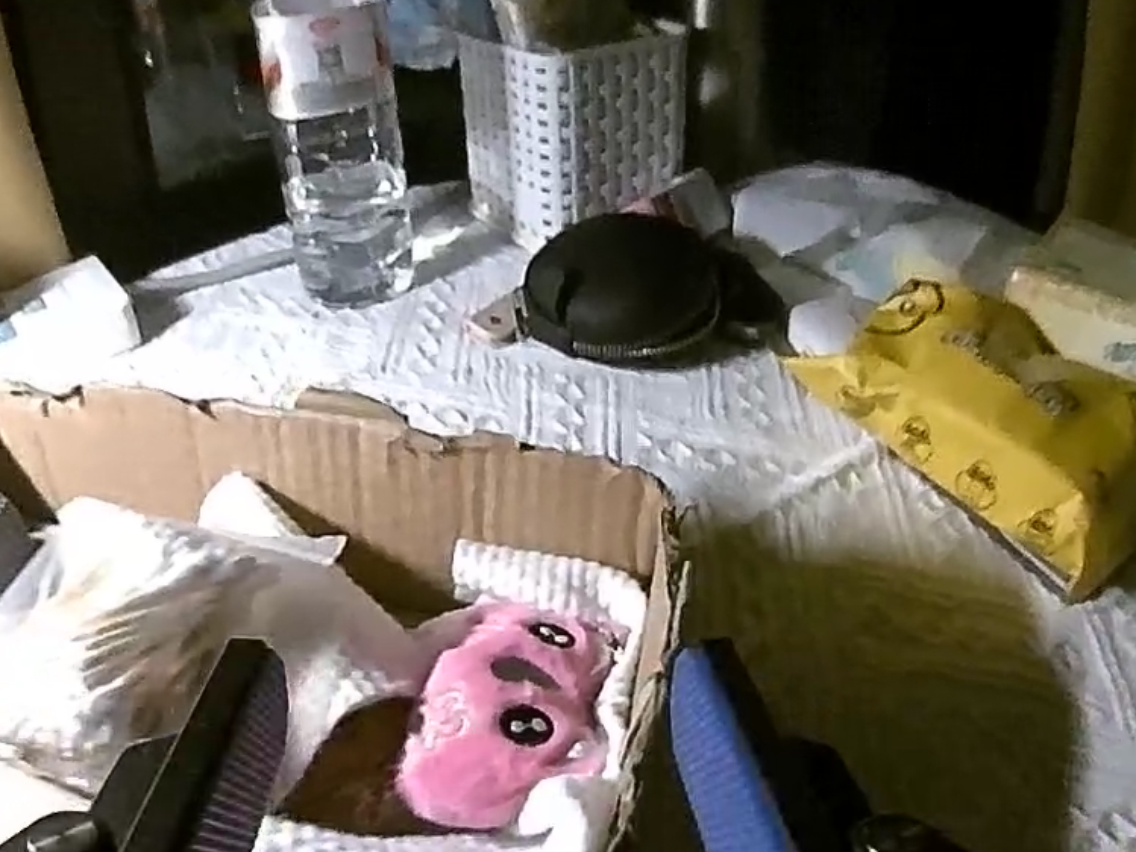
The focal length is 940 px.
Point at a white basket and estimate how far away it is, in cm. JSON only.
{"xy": [571, 135], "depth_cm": 44.8}
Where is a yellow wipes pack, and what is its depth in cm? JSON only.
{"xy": [1042, 443], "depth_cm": 27.3}
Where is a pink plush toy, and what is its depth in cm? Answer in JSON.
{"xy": [504, 717], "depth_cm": 20.7}
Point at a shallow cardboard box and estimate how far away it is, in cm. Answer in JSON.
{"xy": [352, 470], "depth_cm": 27.4}
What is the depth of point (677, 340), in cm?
38.6
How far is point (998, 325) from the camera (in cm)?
31.8
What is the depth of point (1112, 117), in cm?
60.2
